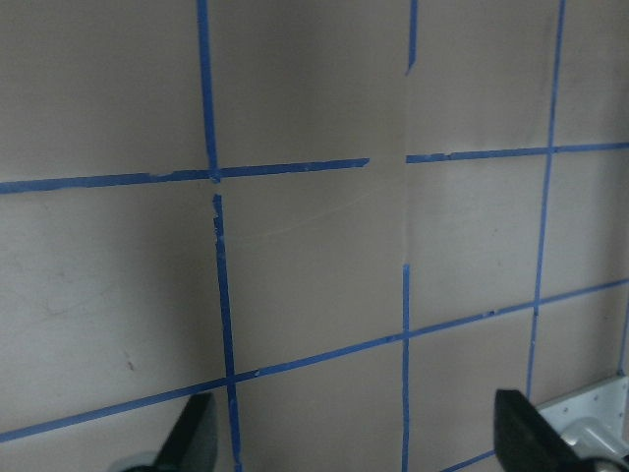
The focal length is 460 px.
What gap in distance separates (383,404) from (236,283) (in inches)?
11.55

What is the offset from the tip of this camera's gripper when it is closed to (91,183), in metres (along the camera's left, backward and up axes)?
(0.220, -0.260, 0.108)

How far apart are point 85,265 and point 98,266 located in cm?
1.1

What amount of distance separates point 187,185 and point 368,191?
22.9cm

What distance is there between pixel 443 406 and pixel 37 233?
1.874ft

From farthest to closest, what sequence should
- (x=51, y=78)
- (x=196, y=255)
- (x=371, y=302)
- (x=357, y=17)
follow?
(x=371, y=302), (x=357, y=17), (x=196, y=255), (x=51, y=78)

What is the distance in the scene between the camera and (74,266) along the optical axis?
1.396 feet

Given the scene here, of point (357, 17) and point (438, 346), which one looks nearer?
point (357, 17)

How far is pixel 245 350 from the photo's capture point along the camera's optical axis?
53.0cm

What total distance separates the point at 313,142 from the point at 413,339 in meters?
0.307

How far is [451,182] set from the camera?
0.605 metres

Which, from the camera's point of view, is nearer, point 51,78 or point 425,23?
point 51,78

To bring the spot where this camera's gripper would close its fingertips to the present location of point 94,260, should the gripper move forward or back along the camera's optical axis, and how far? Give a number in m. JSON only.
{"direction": "forward", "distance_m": 0.274}

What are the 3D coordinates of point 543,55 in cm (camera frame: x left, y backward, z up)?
(-29.6, -59.6, 23.9)

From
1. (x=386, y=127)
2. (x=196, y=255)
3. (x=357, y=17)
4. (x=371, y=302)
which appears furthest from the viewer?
(x=371, y=302)

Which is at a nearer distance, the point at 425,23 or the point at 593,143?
the point at 425,23

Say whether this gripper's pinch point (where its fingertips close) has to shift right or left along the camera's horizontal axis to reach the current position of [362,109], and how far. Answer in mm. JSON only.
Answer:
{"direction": "right", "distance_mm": 42}

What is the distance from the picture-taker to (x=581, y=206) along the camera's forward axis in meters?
0.686

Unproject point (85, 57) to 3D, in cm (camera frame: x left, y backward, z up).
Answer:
(20.5, -40.1, 15.9)

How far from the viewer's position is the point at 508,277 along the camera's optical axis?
669mm

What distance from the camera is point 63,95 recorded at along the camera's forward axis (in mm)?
398

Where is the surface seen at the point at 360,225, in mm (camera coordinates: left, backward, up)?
(-55, -583, 16)

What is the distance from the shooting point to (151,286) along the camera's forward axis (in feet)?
1.524

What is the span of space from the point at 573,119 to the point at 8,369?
2.418 ft

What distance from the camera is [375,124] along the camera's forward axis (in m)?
0.564

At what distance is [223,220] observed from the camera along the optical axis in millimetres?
489

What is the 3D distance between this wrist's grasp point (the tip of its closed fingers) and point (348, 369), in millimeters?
470
